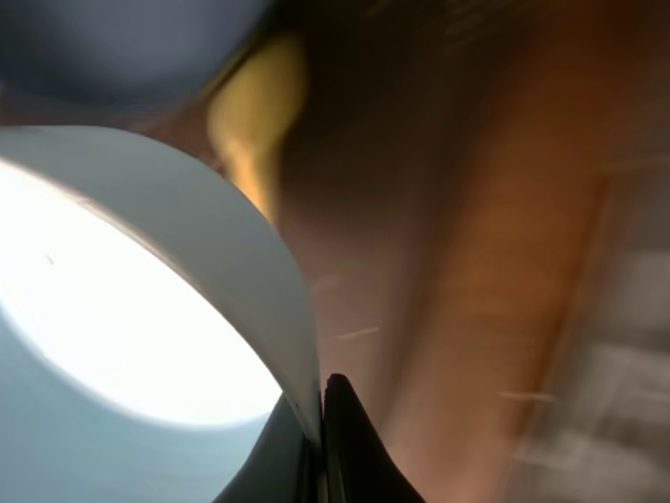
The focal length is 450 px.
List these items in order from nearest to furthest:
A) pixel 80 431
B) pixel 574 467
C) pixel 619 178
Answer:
pixel 80 431
pixel 619 178
pixel 574 467

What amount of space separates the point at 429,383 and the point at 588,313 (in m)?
0.089

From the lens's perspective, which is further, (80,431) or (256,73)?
(256,73)

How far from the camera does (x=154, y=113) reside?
0.804ft

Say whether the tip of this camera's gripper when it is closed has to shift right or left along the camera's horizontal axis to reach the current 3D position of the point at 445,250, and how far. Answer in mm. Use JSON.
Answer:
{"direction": "right", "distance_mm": 63}

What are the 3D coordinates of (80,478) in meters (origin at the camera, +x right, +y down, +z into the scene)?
(-0.075, 0.067, 0.129)

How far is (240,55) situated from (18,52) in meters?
0.118

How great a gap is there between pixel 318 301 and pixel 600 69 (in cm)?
17.9

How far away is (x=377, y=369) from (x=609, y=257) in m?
0.131

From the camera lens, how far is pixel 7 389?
12.8 cm

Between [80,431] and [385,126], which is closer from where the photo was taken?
[80,431]

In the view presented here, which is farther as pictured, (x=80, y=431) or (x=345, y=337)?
(x=345, y=337)

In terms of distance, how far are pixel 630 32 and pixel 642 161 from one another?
0.060 meters

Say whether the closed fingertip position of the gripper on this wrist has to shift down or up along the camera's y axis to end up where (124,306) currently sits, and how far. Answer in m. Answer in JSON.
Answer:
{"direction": "up", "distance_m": 0.018}

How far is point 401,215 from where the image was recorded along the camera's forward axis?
0.240m

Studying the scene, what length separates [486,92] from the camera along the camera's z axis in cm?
22.7

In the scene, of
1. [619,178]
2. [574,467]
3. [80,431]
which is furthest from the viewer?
[574,467]

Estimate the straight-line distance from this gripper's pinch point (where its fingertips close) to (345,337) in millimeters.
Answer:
158

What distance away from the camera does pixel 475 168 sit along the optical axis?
233 mm

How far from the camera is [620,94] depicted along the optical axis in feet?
0.727

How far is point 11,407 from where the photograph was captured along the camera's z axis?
0.418 ft

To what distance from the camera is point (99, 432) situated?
0.446ft

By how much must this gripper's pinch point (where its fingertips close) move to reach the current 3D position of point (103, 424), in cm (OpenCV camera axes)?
(-6.6, 2.0, 4.3)

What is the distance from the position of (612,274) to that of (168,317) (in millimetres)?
215

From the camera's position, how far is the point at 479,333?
0.247 meters

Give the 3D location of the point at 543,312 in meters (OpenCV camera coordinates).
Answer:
(0.108, 0.031, 0.242)

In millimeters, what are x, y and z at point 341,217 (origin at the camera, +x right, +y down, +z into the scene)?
(3, -18, 243)
